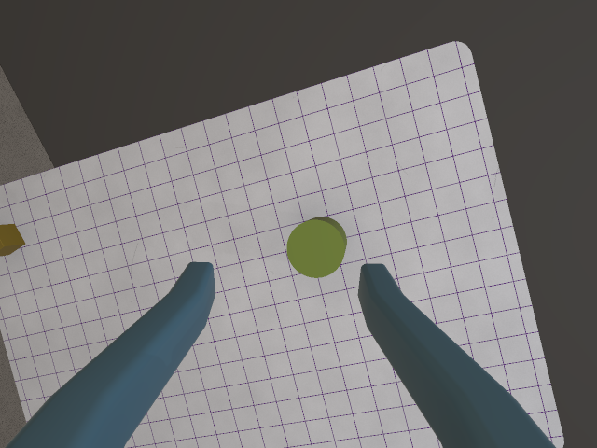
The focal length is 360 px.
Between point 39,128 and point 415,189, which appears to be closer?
point 415,189

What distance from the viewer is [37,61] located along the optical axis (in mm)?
291

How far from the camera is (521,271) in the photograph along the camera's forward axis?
24.3 centimetres

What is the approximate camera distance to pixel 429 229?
25.1 cm

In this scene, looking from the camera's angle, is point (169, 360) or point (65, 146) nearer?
point (169, 360)

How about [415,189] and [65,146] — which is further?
[65,146]

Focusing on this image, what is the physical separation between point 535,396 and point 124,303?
0.310 metres

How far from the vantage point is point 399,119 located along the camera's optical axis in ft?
0.817

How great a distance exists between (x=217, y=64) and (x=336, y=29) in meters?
0.089

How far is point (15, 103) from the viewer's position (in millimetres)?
1175

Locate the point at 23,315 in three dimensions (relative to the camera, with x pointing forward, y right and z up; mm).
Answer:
(310, -234, -78)

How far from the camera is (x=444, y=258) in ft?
0.822

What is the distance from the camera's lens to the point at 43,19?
28.8cm

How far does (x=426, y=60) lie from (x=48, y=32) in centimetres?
29.0

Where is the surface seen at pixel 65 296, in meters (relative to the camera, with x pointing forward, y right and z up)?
(0.302, -0.193, -0.060)

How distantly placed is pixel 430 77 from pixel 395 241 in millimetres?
113

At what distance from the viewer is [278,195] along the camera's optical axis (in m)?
0.267
